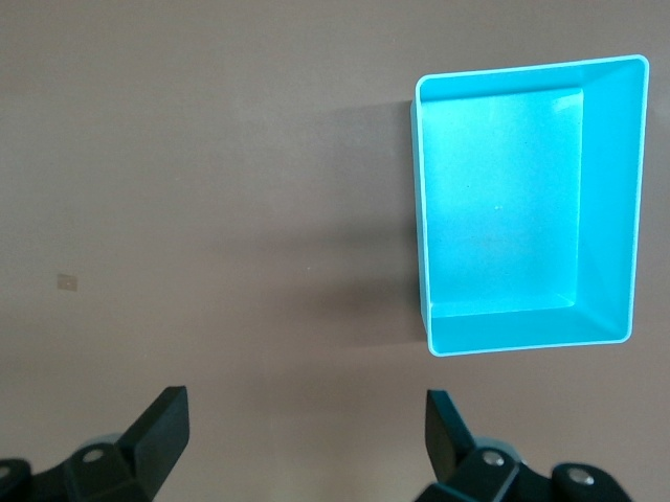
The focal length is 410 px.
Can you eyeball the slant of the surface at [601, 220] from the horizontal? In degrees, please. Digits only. 87
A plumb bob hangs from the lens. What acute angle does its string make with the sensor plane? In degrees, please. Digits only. 78
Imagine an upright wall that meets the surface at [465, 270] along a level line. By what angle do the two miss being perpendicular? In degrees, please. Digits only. 0
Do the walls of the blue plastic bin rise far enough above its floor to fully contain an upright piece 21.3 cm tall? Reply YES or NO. NO
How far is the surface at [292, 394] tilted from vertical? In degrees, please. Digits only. 90
